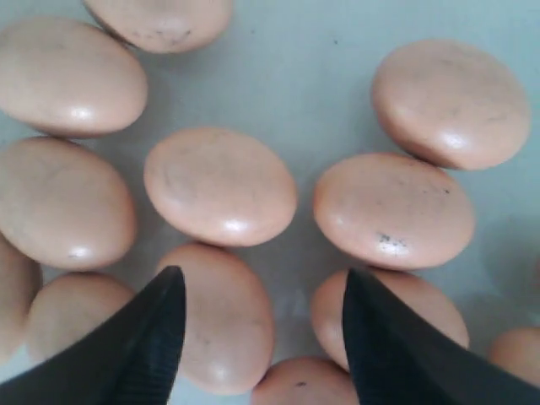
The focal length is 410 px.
Aligning the TCP with the brown egg seen at (452, 105) requires a shift to the right.
To be level with the brown egg seen at (452, 105), the gripper must still advance 36 mm.
Pointing the TCP at the brown egg seen at (452, 105) means moving it in the image up.
